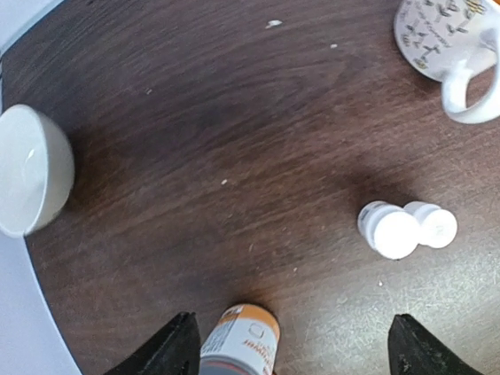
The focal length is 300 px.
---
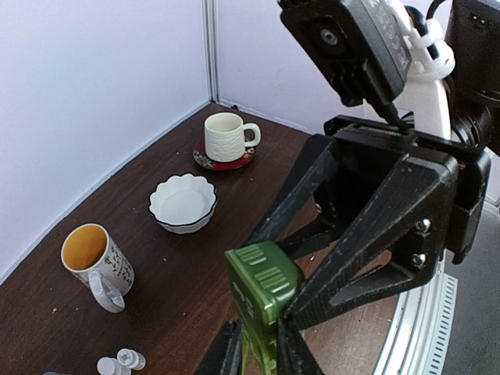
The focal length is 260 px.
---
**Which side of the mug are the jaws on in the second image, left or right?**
right

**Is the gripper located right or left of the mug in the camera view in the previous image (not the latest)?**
left

